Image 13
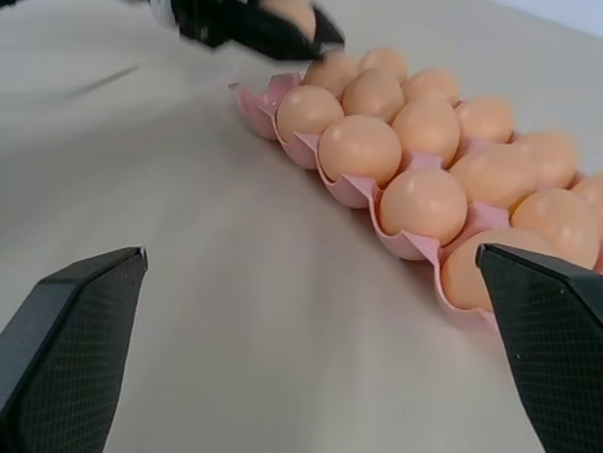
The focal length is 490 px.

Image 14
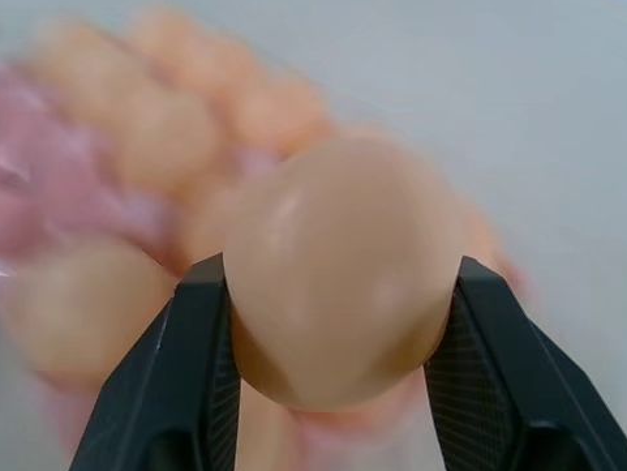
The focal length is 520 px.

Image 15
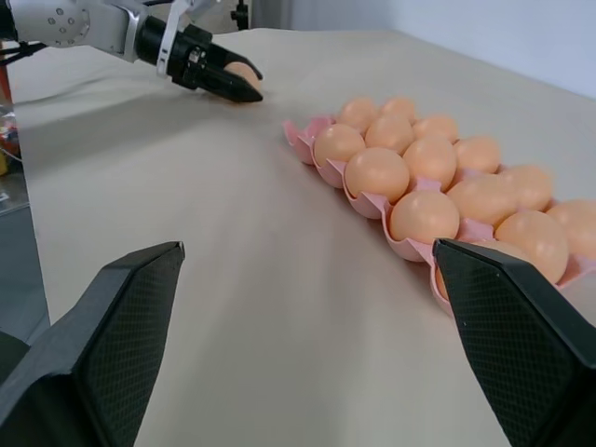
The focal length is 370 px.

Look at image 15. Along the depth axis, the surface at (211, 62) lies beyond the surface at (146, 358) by 323 mm.
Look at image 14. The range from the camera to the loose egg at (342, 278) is 71 mm.
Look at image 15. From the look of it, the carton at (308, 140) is 307 mm from the camera.
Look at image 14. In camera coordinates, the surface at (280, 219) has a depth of 74 mm.
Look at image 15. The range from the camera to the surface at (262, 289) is 222 mm.
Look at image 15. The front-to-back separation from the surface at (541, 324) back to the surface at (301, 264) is 181 mm.
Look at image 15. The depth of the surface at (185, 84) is 394 mm.
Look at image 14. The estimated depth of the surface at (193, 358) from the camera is 64 mm.
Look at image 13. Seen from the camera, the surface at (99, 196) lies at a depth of 271 mm.
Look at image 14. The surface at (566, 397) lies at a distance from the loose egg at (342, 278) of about 31 mm.
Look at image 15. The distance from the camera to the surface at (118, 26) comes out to 359 mm.
